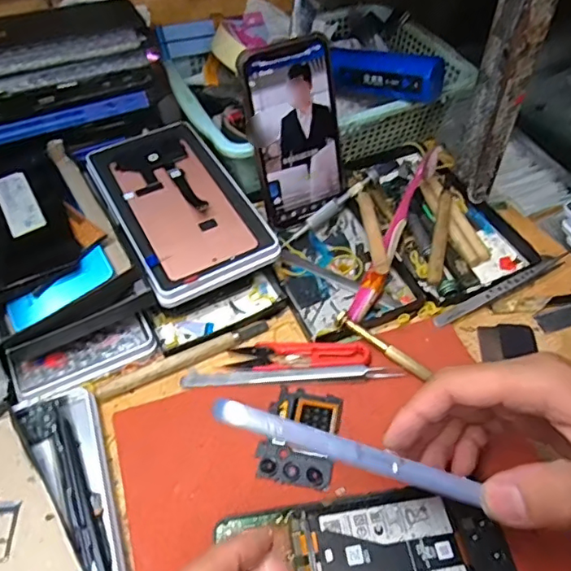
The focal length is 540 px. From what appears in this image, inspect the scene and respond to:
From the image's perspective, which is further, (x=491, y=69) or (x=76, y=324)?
(x=491, y=69)

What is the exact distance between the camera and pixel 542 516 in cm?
20.5

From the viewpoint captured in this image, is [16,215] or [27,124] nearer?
[16,215]

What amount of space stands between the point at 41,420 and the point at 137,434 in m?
0.063

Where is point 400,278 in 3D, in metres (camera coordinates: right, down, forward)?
(0.093, -0.006, 0.438)

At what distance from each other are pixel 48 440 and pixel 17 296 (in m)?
0.100

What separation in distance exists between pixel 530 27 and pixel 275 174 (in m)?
0.214

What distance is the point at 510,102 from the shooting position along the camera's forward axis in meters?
0.425

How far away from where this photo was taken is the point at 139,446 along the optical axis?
13.91 inches

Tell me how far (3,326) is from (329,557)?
0.843 feet

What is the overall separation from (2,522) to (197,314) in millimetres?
187

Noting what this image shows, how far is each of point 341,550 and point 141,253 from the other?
244 millimetres

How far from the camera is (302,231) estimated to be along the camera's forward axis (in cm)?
46.4

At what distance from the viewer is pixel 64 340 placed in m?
0.372

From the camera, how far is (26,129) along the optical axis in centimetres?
43.9

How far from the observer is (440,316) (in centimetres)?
41.1

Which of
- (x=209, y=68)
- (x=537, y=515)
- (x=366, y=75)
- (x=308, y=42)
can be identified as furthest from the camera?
(x=209, y=68)

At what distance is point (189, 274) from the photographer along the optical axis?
1.283 ft

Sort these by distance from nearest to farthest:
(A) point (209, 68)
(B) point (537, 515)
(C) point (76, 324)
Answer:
(B) point (537, 515), (C) point (76, 324), (A) point (209, 68)

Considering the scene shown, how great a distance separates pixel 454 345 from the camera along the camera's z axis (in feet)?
1.313

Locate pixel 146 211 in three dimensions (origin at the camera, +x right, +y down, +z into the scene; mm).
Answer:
(-112, -59, 432)

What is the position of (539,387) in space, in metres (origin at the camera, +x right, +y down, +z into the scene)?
(0.114, 0.046, 0.242)
